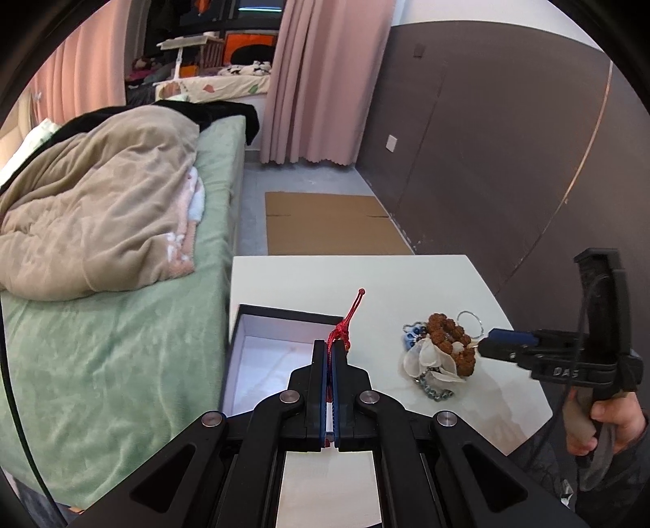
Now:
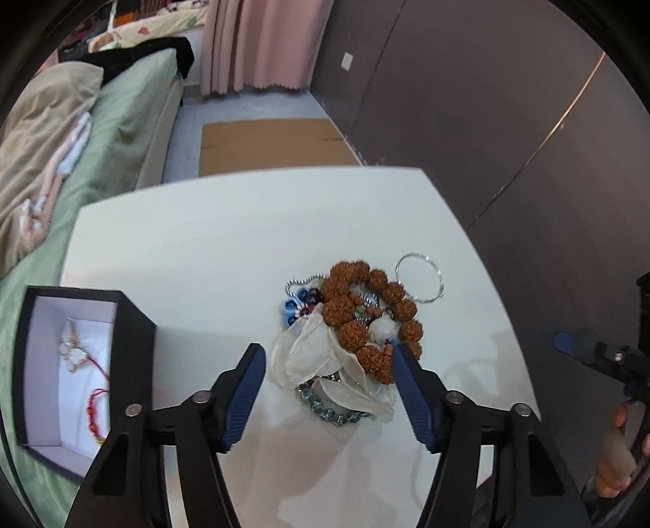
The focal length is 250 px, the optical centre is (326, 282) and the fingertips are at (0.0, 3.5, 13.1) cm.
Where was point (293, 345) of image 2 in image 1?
[419, 353]
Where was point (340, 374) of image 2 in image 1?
[440, 369]
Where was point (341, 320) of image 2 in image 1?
[440, 340]
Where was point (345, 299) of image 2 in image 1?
[441, 331]
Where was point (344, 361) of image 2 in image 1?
[443, 360]
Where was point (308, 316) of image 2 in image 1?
[424, 339]
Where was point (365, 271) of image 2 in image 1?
[445, 319]
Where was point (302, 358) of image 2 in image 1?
[424, 359]
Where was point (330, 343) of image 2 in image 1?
[437, 351]
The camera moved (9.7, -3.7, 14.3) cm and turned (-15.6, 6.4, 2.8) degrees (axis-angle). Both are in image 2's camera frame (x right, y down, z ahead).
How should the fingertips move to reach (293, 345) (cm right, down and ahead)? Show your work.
Same point in image 1: (419, 353)
Lens distortion: too large to triangulate
Depth by eye ≈ 14.5 cm
Right of the camera ≈ -2.0 cm
Down from the camera ≈ 3.8 cm
Offset = (right, down, depth) - fingertips = (-2.0, 3.8, 14.5) - (0.0, 3.5, 13.1) = (-2.0, 0.3, 1.4) cm
If I closed now, would that point be between the fingertips? maybe
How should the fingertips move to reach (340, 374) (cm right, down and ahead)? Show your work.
Same point in image 1: (440, 369)
Lens distortion: too large to triangulate
Depth by eye ≈ 14.1 cm
Right of the camera ≈ 0.8 cm
Down from the camera ≈ 5.5 cm
Offset = (right, down, depth) - fingertips = (0.8, 5.5, 14.1) - (0.0, 3.5, 13.1) = (0.8, 2.0, 1.0) cm
If I closed now, would that point be between the fingertips? no
